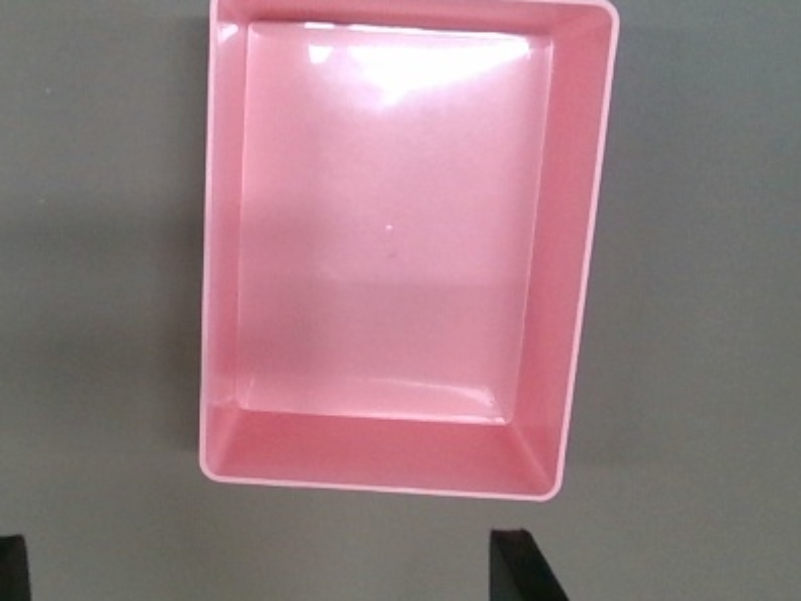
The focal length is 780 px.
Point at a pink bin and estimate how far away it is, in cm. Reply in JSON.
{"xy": [408, 136], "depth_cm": 57.0}
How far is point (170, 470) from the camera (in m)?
0.630
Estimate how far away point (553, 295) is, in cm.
53.8
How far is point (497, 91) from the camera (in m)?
0.562
